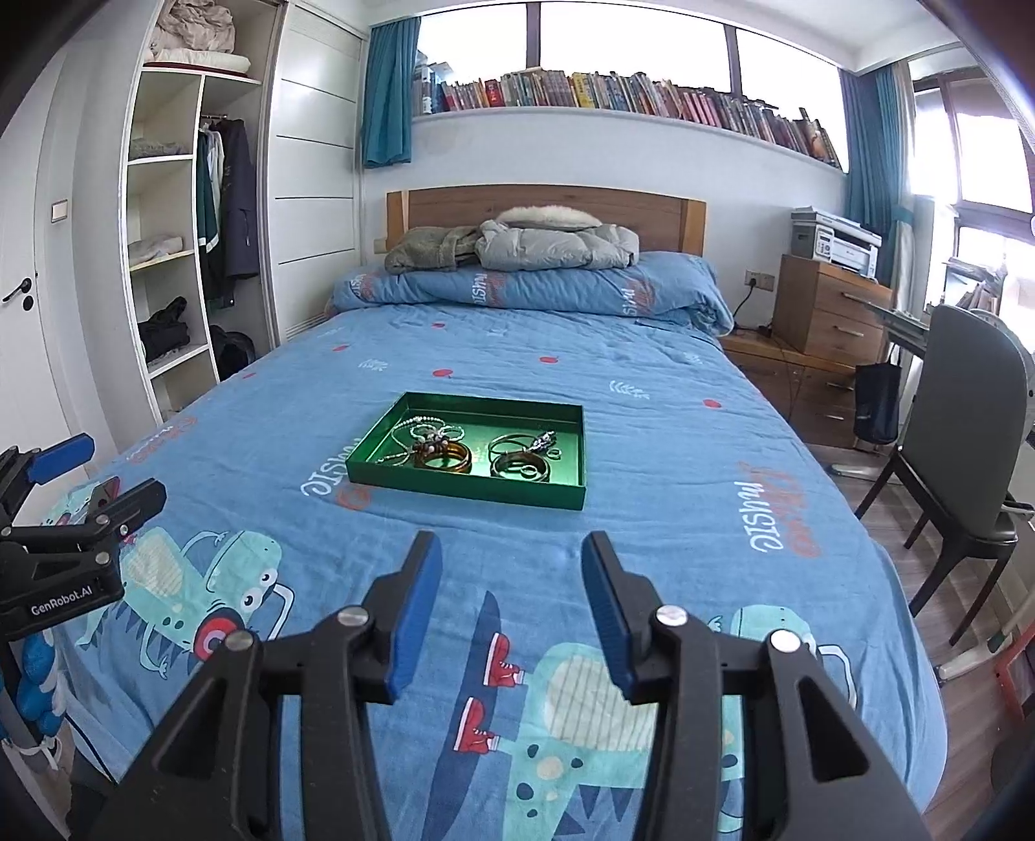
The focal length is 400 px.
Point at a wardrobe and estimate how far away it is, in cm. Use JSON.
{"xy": [307, 226], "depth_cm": 147.3}
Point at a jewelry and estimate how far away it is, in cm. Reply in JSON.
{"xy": [526, 462], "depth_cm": 53.4}
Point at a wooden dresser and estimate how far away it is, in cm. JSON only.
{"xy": [825, 334], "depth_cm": 129.3}
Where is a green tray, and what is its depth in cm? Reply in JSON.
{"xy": [483, 418], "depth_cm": 64.1}
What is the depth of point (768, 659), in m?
0.058
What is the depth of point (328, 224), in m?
1.622
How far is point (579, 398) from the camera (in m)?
0.738
